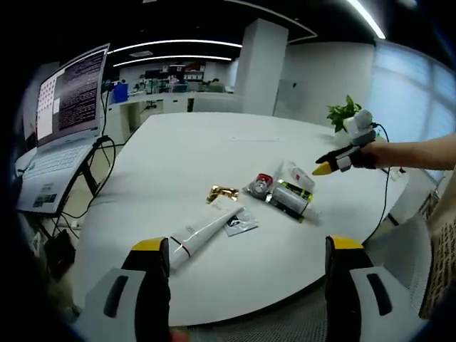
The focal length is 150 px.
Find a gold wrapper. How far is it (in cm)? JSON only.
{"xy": [222, 192], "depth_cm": 34.7}
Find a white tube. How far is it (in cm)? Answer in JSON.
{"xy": [202, 231], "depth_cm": 22.4}
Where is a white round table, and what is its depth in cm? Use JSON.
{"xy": [179, 142], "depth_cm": 54.5}
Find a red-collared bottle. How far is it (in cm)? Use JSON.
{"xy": [260, 183], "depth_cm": 34.3}
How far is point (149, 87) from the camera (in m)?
3.873
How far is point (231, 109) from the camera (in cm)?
123.2
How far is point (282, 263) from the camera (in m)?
0.215
